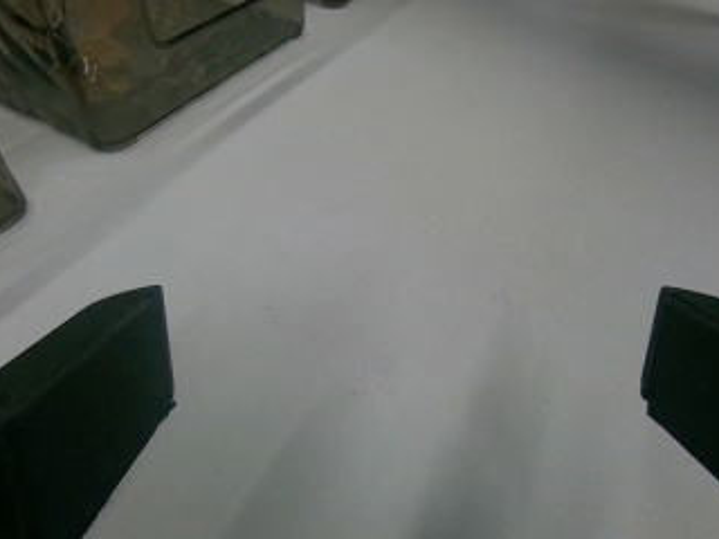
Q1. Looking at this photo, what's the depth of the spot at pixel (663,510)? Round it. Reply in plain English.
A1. The camera is separated from the spot at pixel (663,510) by 5in.

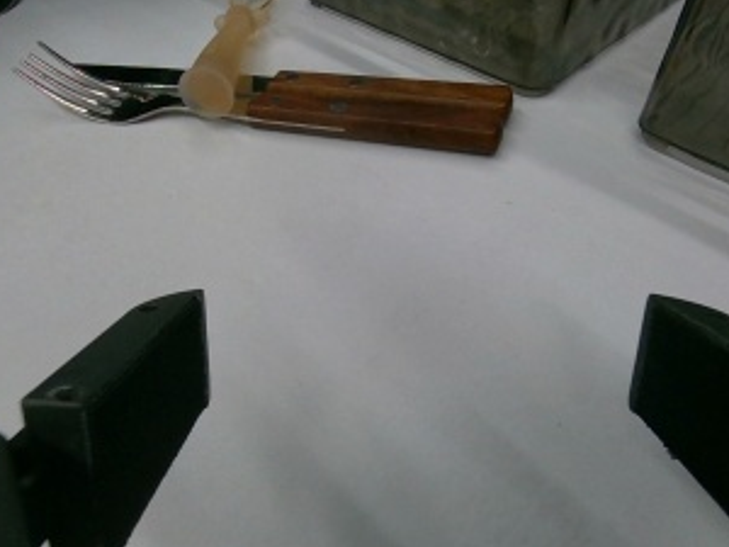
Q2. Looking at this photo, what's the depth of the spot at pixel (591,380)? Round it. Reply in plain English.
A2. The camera is separated from the spot at pixel (591,380) by 5in.

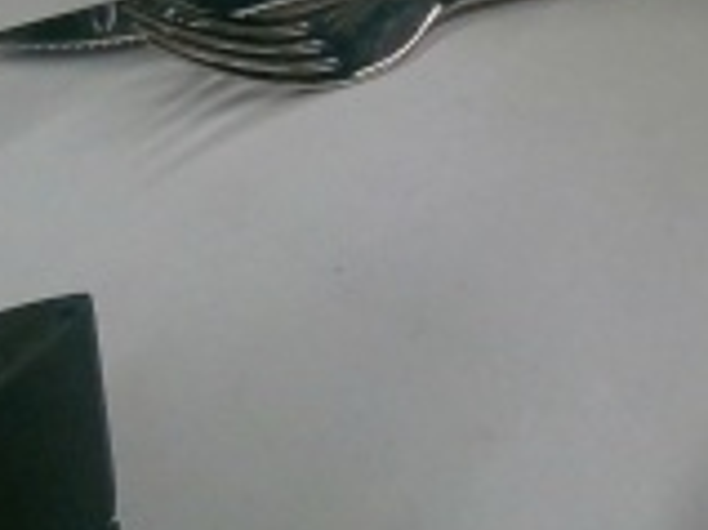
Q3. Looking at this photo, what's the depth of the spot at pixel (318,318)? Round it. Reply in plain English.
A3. The camera is separated from the spot at pixel (318,318) by 6in.

